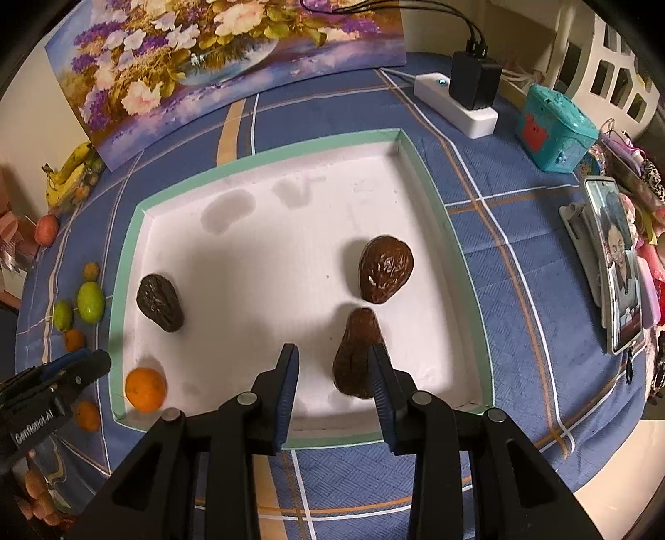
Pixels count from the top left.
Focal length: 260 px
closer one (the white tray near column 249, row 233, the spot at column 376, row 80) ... white tray near column 249, row 233
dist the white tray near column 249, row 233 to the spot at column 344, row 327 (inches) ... 4.5
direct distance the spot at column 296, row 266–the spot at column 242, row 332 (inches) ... 2.6
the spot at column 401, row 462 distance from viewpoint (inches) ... 5.3
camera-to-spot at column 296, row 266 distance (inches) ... 7.5
